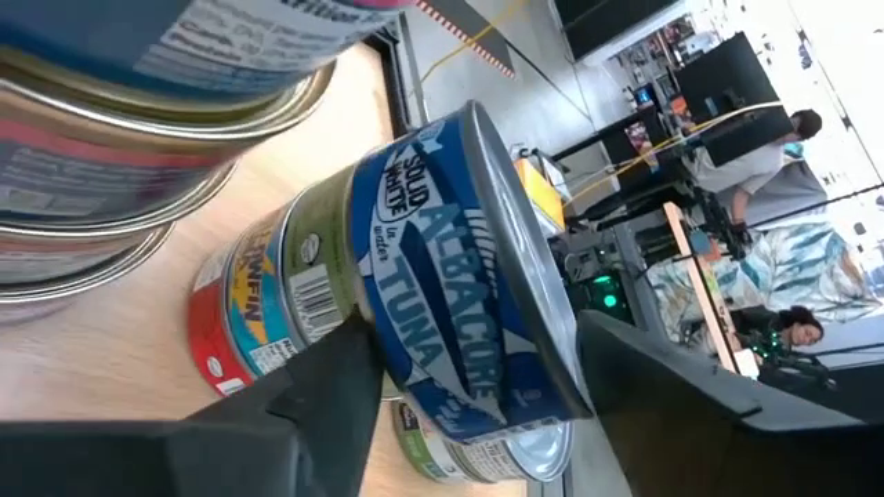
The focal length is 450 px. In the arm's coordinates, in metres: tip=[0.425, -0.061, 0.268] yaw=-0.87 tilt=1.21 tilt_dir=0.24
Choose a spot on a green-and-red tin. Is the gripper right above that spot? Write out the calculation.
Green-and-red tin: pixel (256, 325)
Spot straight below the gripper: (234, 420)
Offset right in the image ≈ -0.025 m (measured in the arm's xy plane; from this camera angle, the point appears right of the landing spot)
Offset up in the image ≈ 0.015 m
Image right, in the arm's axes = (cos(yaw), sin(yaw)) = (cos(-0.87), sin(-0.87)) = (0.645, -0.764)
Image up, in the arm's axes = (-sin(yaw), cos(yaw)) = (0.764, 0.645)
Move = offset right × image right + offset up × image up = -0.025 × (0.645, -0.764) + 0.015 × (0.764, 0.645) = (-0.005, 0.029) m
New position = tip + move = (0.425, -0.061) + (-0.005, 0.029) = (0.420, -0.032) m
Distance to move = √((-0.005)² + 0.029²) = 0.029 m
Lined up (within 0.02 m)? 0.029 ≥ 0.02, so no
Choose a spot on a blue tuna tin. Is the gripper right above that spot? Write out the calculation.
Blue tuna tin: pixel (442, 318)
Spot straight below the gripper: (234, 420)
Offset right in the image ≈ -0.023 m (measured in the arm's xy plane; from this camera angle, the point appears right of the landing spot)
Offset up in the image ≈ -0.007 m (measured in the arm's xy plane; from this camera angle, the point appears above the landing spot)
Image right, in the arm's axes = (cos(yaw), sin(yaw)) = (cos(-0.87), sin(-0.87)) = (0.645, -0.764)
Image up, in the arm's axes = (-sin(yaw), cos(yaw)) = (0.764, 0.645)
Move = offset right × image right + offset up × image up = -0.023 × (0.645, -0.764) + (-0.007) × (0.764, 0.645) = (-0.020, 0.013) m
New position = tip + move = (0.425, -0.061) + (-0.020, 0.013) = (0.405, -0.048) m
Distance to move = √((-0.020)² + 0.013²) = 0.024 m
Lined up (within 0.02 m)? 0.024 ≥ 0.02, so no
